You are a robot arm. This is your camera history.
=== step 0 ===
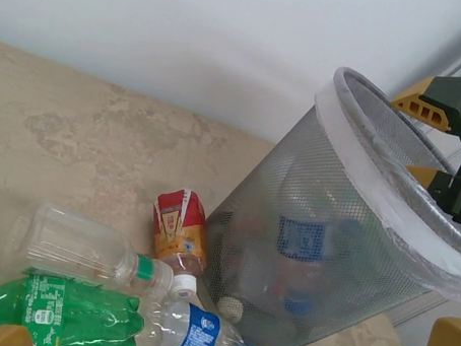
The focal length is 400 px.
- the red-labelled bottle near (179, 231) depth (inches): 17.8
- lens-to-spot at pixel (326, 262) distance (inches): 14.7
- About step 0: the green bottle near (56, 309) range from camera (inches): 12.4
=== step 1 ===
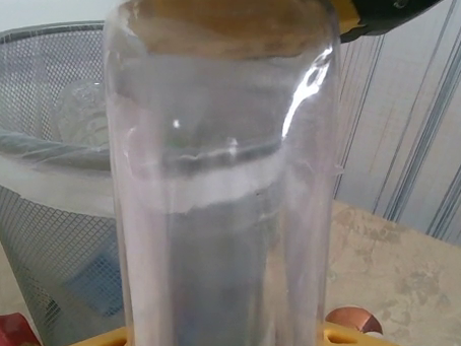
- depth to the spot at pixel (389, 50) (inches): 23.5
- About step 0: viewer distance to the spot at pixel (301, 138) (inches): 16.3
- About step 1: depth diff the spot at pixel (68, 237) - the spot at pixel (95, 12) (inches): -18.2
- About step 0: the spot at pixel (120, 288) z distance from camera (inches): 14.5
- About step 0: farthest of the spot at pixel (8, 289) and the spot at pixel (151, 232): spot at pixel (151, 232)
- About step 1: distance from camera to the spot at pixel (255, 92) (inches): 2.7
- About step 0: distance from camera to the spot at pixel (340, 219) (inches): 14.2
